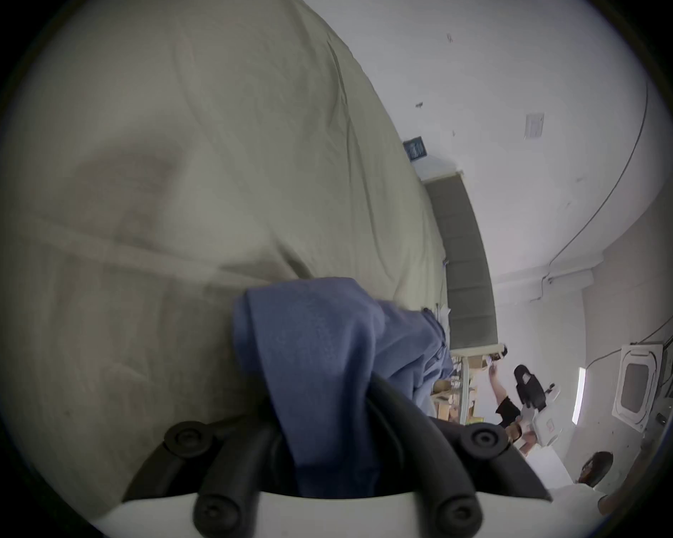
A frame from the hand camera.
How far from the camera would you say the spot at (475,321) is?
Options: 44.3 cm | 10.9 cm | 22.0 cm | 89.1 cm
89.1 cm
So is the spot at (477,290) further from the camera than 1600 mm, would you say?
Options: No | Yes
No
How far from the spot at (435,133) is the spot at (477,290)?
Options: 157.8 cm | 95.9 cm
95.9 cm
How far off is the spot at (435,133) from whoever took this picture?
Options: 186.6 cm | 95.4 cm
95.4 cm
